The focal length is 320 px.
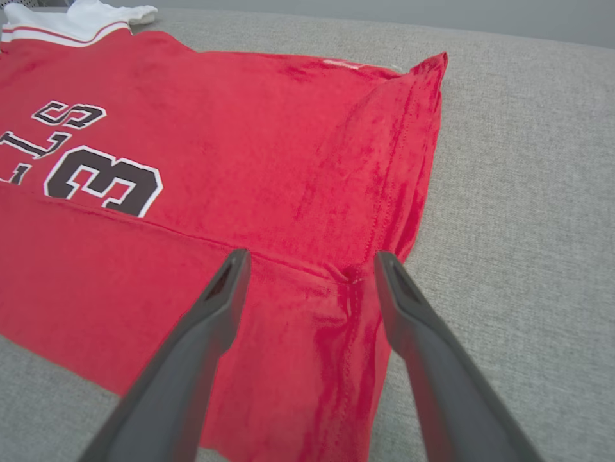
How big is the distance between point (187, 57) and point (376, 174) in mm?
184

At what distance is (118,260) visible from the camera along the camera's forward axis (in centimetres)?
17.0

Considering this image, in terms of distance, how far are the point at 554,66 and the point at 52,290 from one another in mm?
368

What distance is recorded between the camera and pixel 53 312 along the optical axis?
0.532 feet

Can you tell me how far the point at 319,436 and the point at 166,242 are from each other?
12.1 cm

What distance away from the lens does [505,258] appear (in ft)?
0.516

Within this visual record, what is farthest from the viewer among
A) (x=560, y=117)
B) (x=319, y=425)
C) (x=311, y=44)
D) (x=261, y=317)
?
(x=311, y=44)

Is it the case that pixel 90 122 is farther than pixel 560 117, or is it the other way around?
pixel 90 122

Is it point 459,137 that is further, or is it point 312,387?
point 459,137

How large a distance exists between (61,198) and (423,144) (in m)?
0.224

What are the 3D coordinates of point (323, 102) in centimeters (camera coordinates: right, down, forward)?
(1.1, -8.8, 21.6)

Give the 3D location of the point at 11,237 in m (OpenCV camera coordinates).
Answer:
(-0.178, 0.004, 0.181)

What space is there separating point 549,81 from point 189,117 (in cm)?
25.8

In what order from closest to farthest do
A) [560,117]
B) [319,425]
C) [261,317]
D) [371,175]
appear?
[319,425] < [261,317] < [371,175] < [560,117]

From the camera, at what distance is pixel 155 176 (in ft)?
0.635

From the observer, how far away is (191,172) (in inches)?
7.59

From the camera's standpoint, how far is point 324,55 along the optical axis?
0.834ft

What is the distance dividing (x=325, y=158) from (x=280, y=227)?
5.2 centimetres

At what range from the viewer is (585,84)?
0.219 meters

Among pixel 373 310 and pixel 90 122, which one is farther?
pixel 90 122

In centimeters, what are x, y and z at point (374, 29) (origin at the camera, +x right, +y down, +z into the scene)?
(5.9, -17.9, 27.8)

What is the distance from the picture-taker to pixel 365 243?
0.162 meters

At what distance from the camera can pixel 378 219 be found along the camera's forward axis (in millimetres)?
167
